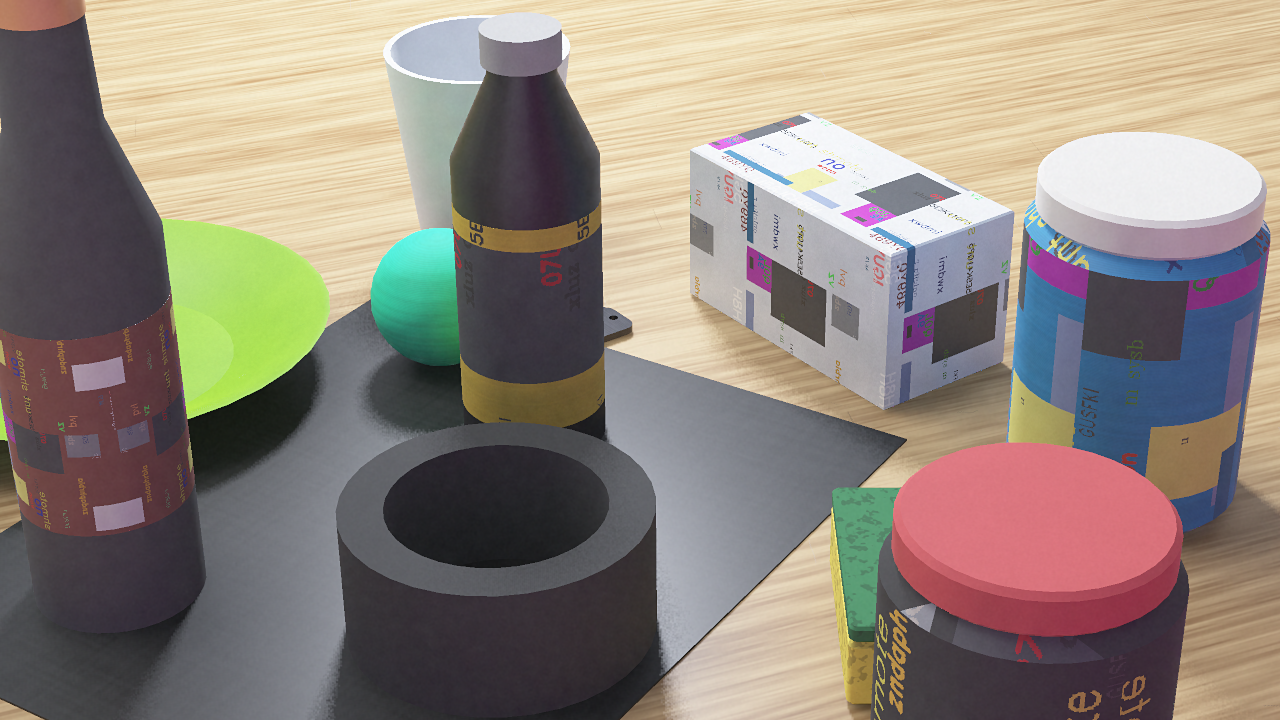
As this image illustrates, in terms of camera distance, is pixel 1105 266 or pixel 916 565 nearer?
pixel 916 565

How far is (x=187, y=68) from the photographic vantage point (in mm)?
1237

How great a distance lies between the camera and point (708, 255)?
38.50 inches

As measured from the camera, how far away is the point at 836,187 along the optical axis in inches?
36.58

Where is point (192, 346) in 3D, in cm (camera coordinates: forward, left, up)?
(95.2, 18.8, 0.6)

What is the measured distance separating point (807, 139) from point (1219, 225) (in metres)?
0.246

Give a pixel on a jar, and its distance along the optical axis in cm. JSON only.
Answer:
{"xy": [1029, 591], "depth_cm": 61.6}

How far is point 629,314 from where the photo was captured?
0.983 metres

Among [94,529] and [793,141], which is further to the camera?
[793,141]

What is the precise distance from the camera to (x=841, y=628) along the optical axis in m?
0.761

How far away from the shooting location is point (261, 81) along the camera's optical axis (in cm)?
122.0

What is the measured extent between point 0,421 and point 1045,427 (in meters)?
0.406

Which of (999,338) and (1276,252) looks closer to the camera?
(999,338)

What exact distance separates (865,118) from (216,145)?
331 millimetres

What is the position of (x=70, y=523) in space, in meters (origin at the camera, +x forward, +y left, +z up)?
(0.760, 0.191, -0.055)

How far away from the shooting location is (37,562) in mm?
779

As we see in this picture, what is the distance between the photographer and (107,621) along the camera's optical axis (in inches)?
30.69

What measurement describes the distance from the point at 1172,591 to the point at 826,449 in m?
0.254
